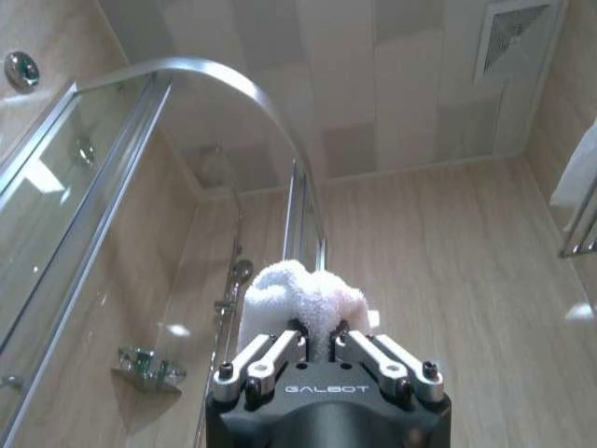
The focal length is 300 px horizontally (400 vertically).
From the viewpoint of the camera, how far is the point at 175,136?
1749 millimetres

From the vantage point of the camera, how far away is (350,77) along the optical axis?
1.477 m

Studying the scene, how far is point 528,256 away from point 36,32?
2101 millimetres

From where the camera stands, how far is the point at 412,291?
4.648 ft

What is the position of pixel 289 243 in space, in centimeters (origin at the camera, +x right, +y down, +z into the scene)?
(-3.7, 4.4, 110.9)

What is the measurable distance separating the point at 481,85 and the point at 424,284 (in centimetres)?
76.9

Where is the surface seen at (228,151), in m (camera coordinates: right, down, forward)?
(-0.417, -0.327, 1.774)

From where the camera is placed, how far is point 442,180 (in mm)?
1692

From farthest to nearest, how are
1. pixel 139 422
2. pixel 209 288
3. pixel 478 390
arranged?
pixel 209 288 → pixel 139 422 → pixel 478 390

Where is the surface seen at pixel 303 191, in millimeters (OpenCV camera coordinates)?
(16, -113, 1321)

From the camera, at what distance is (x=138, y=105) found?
3.303 feet

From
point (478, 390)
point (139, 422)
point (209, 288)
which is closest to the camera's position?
point (478, 390)

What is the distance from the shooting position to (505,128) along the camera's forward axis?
1583mm

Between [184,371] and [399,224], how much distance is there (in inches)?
47.86

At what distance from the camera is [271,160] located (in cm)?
179.7

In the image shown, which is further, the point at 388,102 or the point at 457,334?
the point at 388,102

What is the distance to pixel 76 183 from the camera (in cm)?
119.2

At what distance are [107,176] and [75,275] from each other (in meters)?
0.233

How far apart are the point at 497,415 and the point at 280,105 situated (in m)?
1.373

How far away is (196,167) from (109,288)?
56.1cm

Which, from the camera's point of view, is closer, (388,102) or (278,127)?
(278,127)

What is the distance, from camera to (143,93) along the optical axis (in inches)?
41.20

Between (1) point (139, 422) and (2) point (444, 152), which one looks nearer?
(1) point (139, 422)
